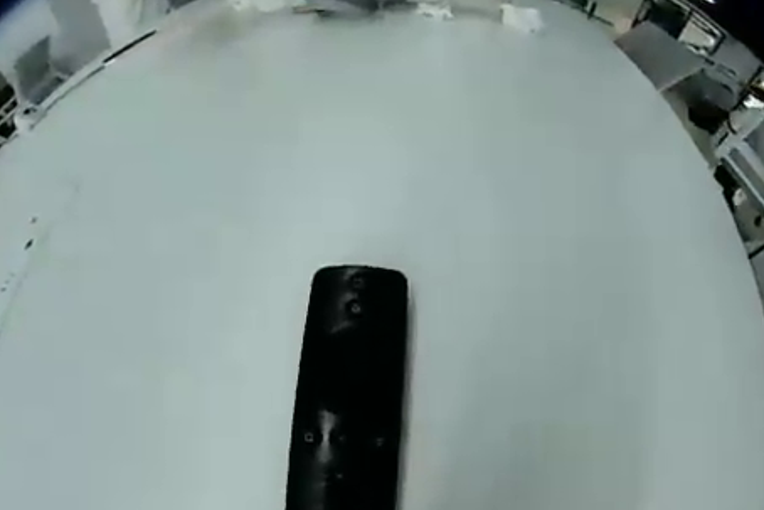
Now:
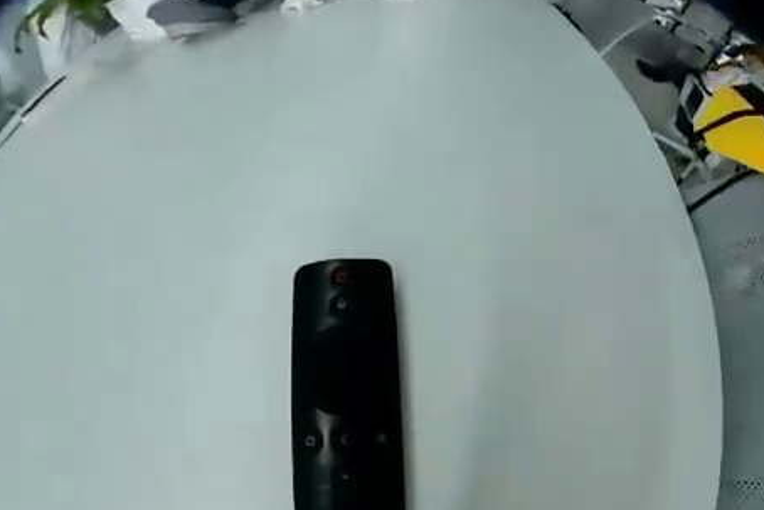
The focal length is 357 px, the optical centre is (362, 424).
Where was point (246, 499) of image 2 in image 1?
[544, 420]
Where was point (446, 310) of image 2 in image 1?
[649, 301]
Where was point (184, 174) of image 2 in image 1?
[414, 129]
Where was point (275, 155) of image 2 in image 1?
[503, 144]
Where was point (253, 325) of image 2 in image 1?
[534, 275]
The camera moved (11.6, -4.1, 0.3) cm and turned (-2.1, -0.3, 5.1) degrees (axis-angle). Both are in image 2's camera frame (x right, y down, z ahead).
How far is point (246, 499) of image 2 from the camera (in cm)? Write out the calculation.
Same point in image 1: (544, 420)
Lens distortion: too large to triangulate
Estimated depth ≈ 12.6 cm
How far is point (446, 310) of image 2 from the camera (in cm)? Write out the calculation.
Same point in image 1: (649, 301)
Lens distortion: too large to triangulate
Estimated depth ≈ 13.1 cm
